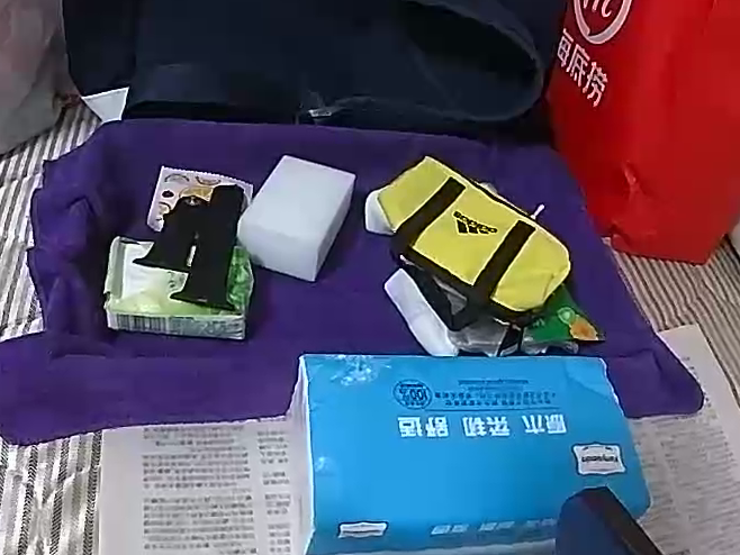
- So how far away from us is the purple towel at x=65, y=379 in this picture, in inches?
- Around 12.5 in
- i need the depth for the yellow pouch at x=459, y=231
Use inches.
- Around 14.2 in
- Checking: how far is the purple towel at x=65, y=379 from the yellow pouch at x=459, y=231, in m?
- Around 0.217 m
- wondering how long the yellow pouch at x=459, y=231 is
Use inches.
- Around 4.3 in
